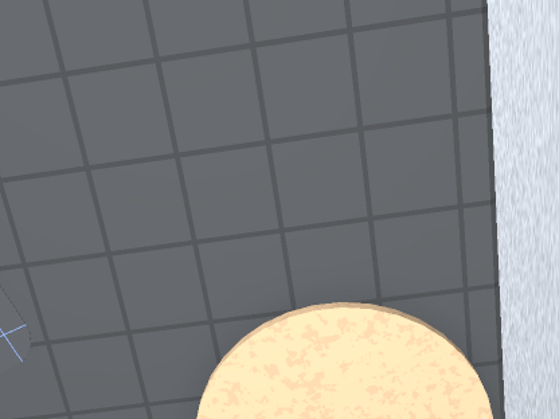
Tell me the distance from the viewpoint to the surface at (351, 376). The surface at (351, 376) appears at a camera distance of 7.5 inches.
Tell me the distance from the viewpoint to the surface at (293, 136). The surface at (293, 136) appears at a camera distance of 7.0 inches.
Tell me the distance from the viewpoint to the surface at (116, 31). The surface at (116, 31) appears at a camera distance of 6.8 inches.
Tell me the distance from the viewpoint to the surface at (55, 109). The surface at (55, 109) appears at a camera distance of 7.0 inches.
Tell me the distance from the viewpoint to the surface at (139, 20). The surface at (139, 20) appears at a camera distance of 6.7 inches.
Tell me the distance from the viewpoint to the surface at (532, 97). The surface at (532, 97) appears at a camera distance of 34.8 inches.
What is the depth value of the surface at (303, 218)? Relative to the camera, the surface at (303, 218) sits at a depth of 7.2 inches.
